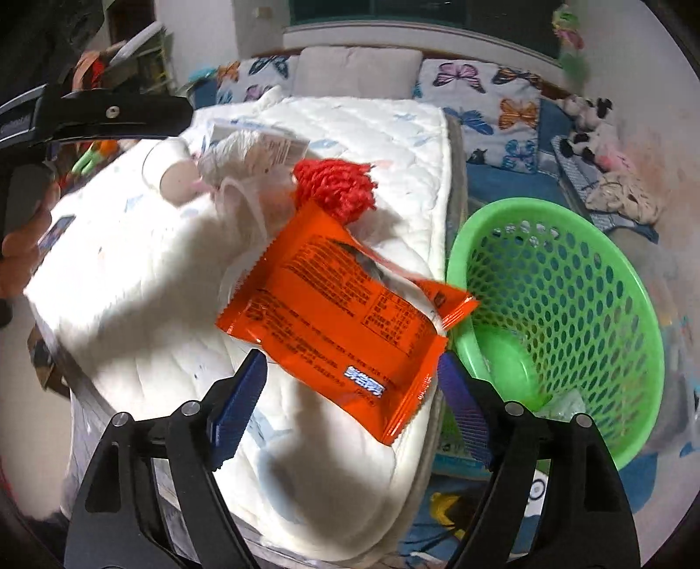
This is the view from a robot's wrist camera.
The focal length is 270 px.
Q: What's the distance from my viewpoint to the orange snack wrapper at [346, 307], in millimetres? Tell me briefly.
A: It's about 124 millimetres away.
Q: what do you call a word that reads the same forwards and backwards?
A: a palindrome
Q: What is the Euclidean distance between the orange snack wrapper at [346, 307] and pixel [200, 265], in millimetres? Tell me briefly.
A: roughly 143 millimetres
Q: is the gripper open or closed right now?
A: it's open, with its two jaws spread apart.
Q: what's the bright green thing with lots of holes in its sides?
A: it's a plastic basket.
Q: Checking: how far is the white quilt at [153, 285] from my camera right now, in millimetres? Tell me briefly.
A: About 184 millimetres from the camera.
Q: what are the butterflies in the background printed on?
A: the pillows or cushions
